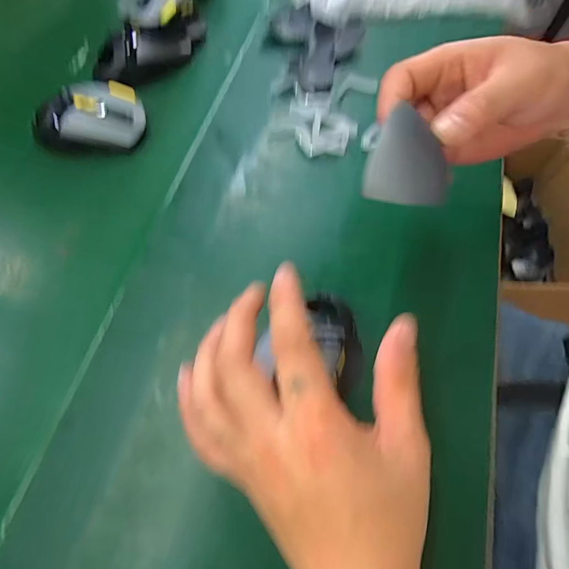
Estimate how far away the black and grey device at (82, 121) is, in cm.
39.0
